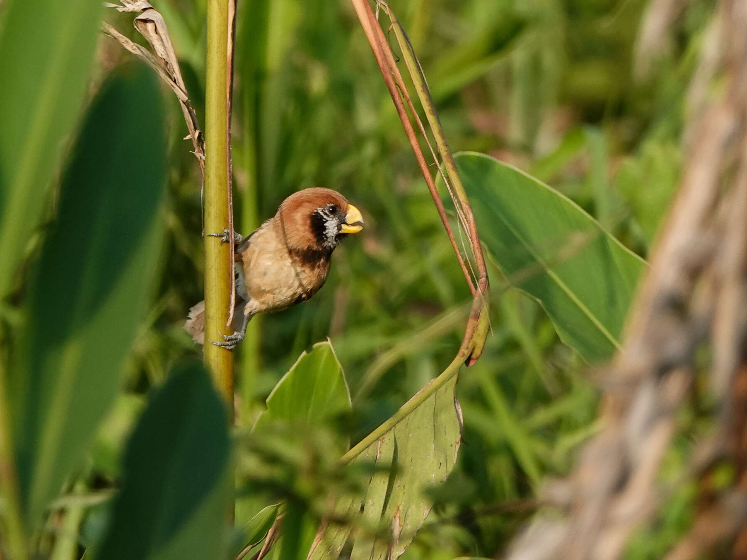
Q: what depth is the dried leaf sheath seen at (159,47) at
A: around 0.726 metres
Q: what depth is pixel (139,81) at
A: around 0.612 metres
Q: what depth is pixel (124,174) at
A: around 0.610 metres
